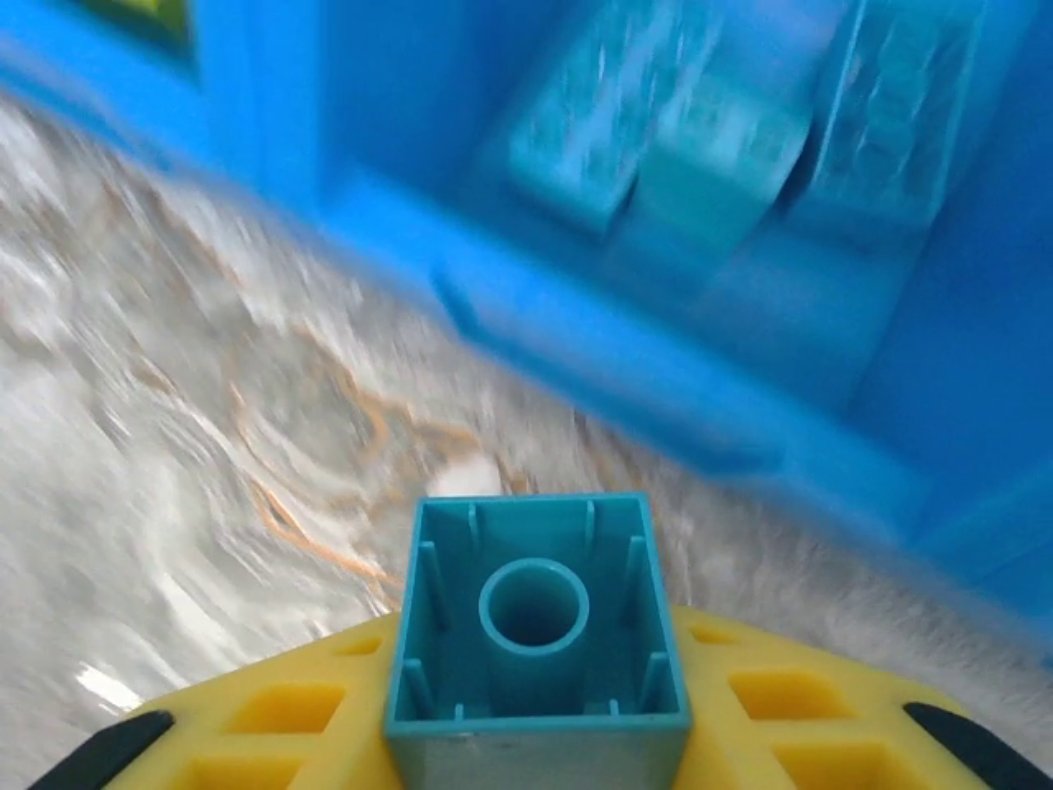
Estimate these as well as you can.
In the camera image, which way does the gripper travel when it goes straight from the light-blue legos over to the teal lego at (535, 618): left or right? left
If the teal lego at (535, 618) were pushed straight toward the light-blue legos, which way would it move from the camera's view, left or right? right
